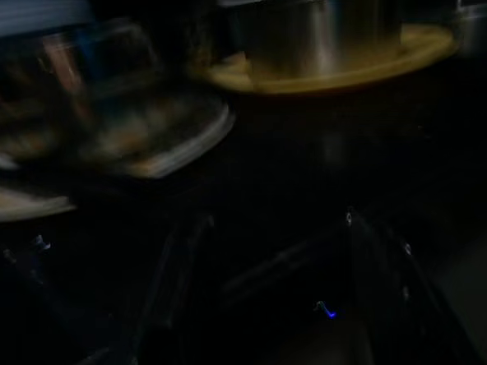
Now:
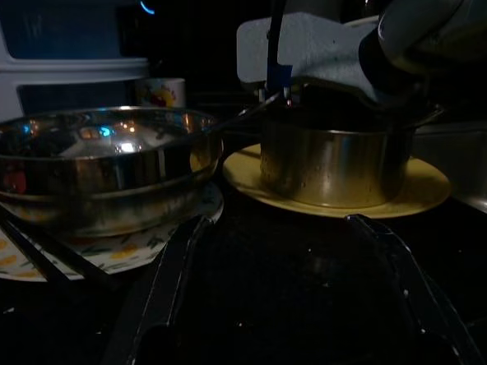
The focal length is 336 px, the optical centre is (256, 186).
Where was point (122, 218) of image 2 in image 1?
[130, 124]
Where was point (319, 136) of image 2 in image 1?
[306, 9]
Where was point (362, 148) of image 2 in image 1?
[353, 11]
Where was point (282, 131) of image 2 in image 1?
[267, 16]
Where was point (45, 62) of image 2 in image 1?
out of view
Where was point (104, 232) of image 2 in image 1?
[114, 146]
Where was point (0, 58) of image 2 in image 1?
out of view
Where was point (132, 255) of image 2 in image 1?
[149, 165]
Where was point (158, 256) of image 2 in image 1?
on the gripper
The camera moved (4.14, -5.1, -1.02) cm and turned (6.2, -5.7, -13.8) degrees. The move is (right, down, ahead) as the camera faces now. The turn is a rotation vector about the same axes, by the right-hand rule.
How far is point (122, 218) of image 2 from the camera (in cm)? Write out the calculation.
In image 1: (130, 124)
Lens distortion: small
Corrected for the turn = (130, 124) rotated by (-6.2, 5.7, 13.8) degrees = (182, 139)
Disparity in y = 139 − 218 = -79 px
Pixels from centre = 139 − 186 = -47 px
Depth = (focal length × move down − pixels from centre × move ahead) ÷ disparity = (336 × (-5.1) − (-47) × (-1.02)) ÷ (-79) = (-1713.6 − 47.94) ÷ (-79) = -1761.54 ÷ (-79) = 22.3 cm
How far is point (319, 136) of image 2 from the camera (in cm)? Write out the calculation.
In image 1: (306, 9)
Lens distortion: small
Corrected for the turn = (306, 9) rotated by (-6.2, 5.7, 13.8) degrees = (373, 69)
Disparity in y = 69 − 136 = -67 px
Pixels from centre = 69 − 186 = -117 px
Depth = (focal length × move down − pixels from centre × move ahead) ÷ disparity = (336 × (-5.1) − (-117) × (-1.02)) ÷ (-67) = (-1713.6 − 119.34) ÷ (-67) = -1832.94 ÷ (-67) = 27.4 cm
